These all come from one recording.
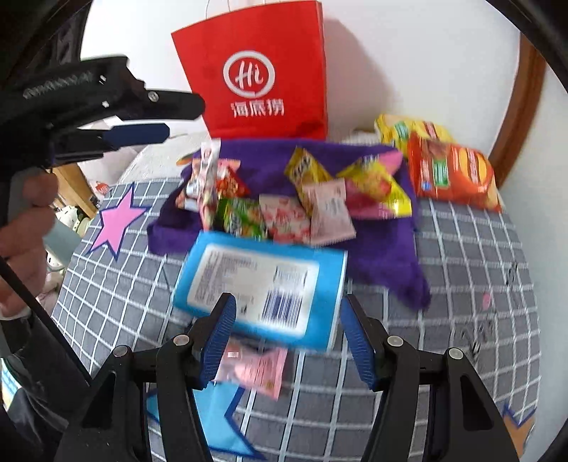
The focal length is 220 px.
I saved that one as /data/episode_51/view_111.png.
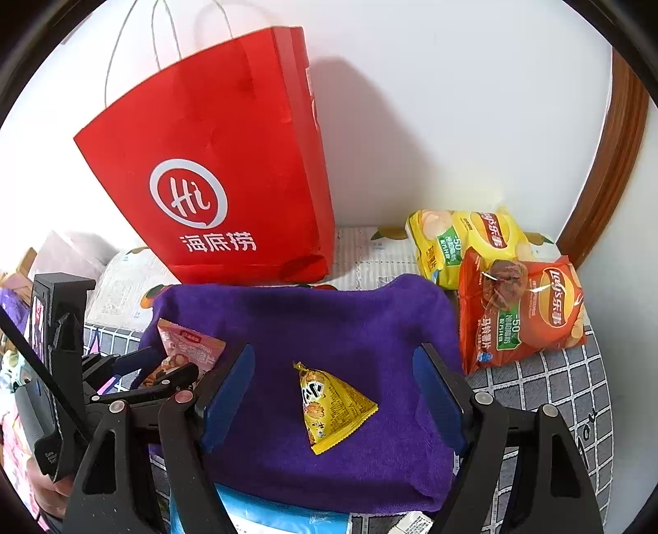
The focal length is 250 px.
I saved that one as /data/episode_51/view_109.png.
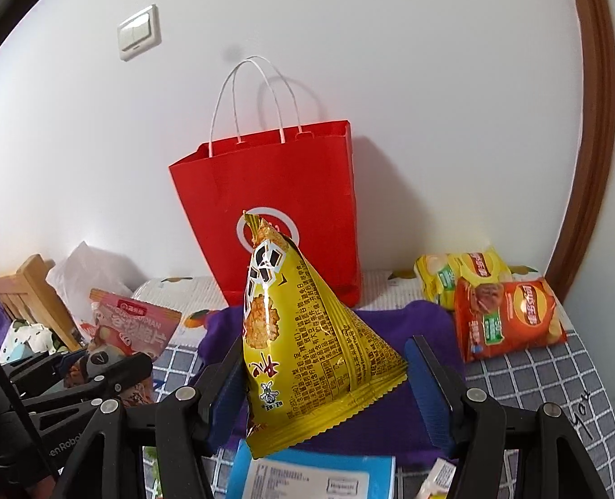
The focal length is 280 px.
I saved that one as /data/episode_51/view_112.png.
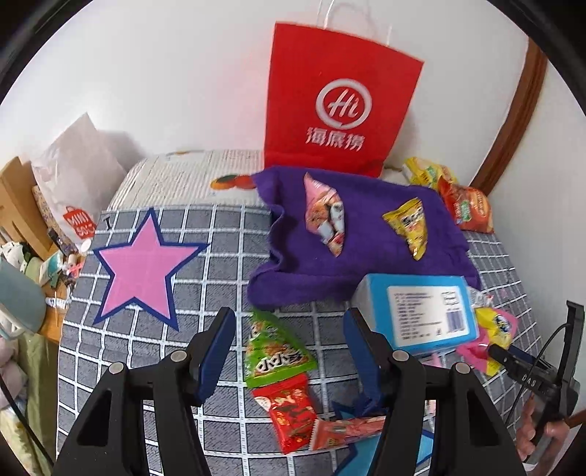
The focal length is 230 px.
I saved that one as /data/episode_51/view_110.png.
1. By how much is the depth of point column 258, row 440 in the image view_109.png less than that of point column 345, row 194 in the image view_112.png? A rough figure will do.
11 cm.
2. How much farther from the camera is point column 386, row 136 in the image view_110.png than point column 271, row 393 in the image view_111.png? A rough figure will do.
15 cm.
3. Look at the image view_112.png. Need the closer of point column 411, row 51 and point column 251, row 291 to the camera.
Point column 251, row 291.
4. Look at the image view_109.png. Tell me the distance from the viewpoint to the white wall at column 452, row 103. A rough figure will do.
22 cm.
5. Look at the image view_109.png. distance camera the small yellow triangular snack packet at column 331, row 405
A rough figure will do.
18 cm.
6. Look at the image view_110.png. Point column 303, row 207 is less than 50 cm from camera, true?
Yes.
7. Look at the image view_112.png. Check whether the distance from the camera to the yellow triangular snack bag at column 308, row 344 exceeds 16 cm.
No.
